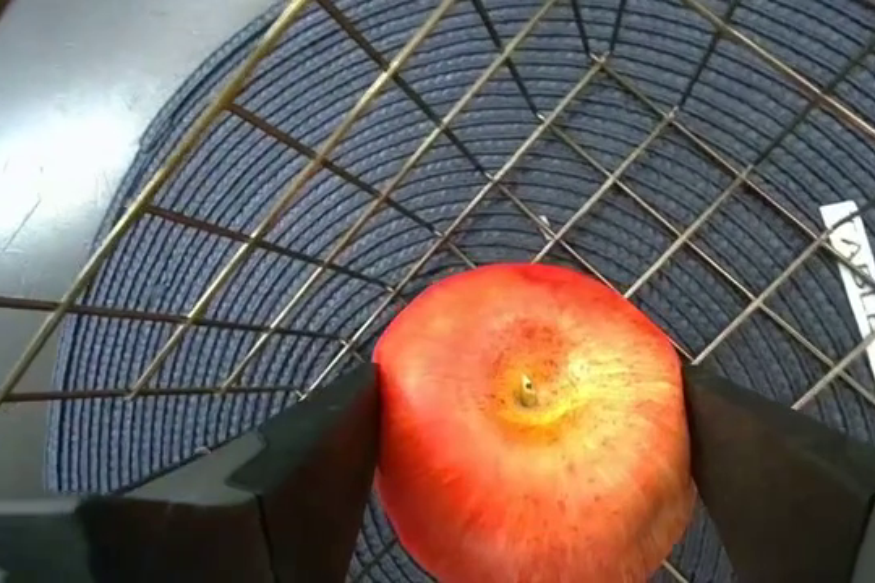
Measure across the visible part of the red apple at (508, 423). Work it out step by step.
True size ≈ 5.5 cm
Edges: (382, 425), (683, 421)
Size in the image = √((683 - 382)² + (425 - 421)²) = 301 px
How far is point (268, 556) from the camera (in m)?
0.060
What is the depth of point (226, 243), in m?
0.196
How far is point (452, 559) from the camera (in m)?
0.089
